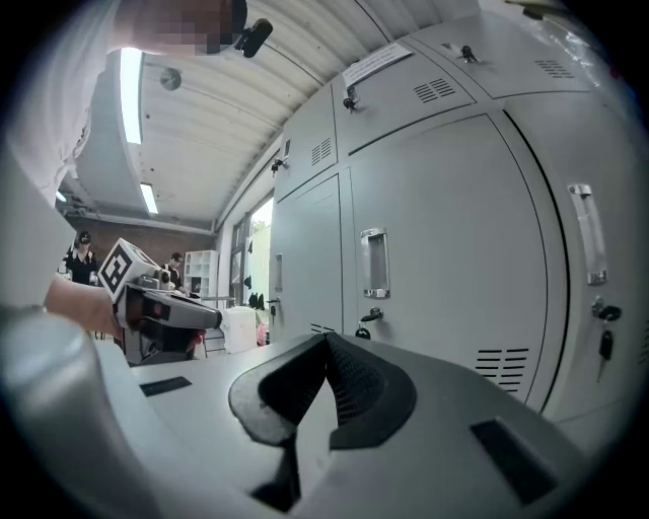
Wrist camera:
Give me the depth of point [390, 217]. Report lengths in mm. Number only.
217

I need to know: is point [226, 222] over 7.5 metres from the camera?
No.

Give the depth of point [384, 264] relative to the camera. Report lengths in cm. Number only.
21.9

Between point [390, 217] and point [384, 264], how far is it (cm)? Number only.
7.1

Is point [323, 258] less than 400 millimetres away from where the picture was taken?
Yes.

